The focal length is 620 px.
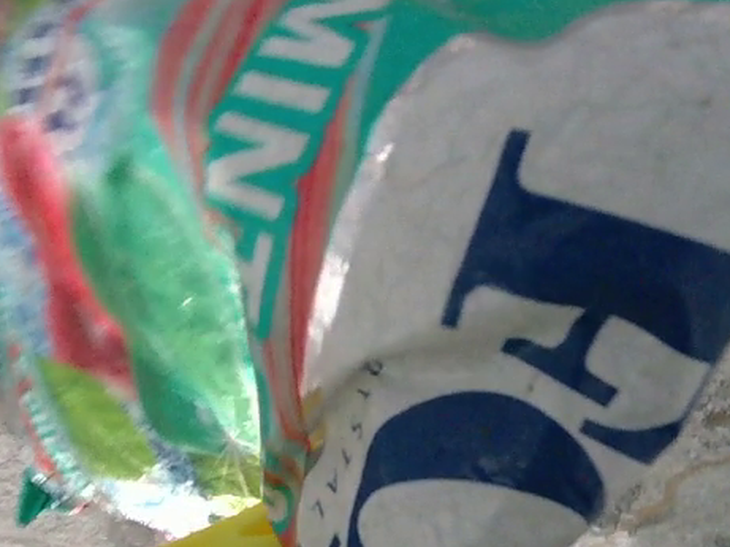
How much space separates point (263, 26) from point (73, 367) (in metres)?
0.062

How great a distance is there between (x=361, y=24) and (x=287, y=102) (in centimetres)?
1.1

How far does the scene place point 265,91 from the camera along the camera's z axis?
68mm

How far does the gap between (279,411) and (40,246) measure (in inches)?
2.08

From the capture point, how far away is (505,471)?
0.047 meters

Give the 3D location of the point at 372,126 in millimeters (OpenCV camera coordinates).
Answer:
(1, -14, 58)

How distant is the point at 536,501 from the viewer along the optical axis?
1.83 inches

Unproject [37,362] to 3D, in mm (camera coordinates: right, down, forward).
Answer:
(-55, 15, 100)

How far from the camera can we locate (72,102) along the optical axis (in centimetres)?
8.5

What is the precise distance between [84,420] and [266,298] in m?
0.057

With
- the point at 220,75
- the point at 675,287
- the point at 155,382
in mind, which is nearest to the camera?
the point at 675,287

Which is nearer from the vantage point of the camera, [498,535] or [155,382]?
[498,535]

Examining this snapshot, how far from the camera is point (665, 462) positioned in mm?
109

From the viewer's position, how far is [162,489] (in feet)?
0.340

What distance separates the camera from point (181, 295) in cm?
8.4

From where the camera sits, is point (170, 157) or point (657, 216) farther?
point (170, 157)

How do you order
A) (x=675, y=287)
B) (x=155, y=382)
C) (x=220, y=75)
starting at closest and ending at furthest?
(x=675, y=287)
(x=220, y=75)
(x=155, y=382)

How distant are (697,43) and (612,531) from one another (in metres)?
0.096

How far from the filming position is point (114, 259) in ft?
0.283

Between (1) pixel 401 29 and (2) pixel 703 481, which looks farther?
(2) pixel 703 481

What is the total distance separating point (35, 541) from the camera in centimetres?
18.2

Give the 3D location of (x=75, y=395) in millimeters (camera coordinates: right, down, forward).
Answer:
(-48, 20, 100)

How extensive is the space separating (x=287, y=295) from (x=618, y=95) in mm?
34
